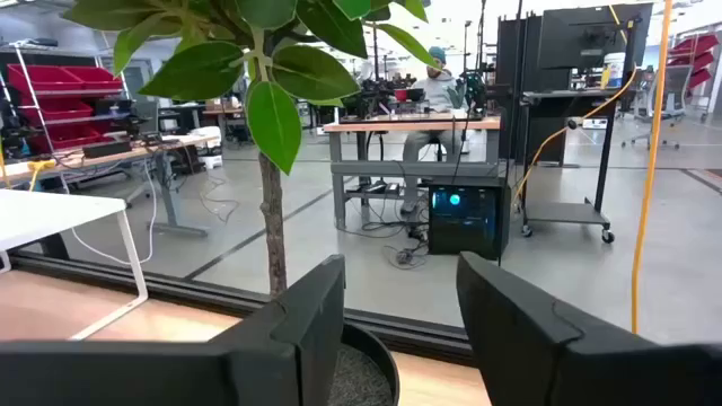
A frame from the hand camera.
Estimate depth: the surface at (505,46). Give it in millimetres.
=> 2398 mm
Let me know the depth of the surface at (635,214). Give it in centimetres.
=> 278.1 cm
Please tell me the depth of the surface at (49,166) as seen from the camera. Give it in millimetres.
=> 1948 mm
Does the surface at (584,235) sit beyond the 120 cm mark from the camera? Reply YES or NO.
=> YES
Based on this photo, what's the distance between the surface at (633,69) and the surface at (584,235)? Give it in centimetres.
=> 108.9 cm
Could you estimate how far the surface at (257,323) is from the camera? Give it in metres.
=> 0.064 m
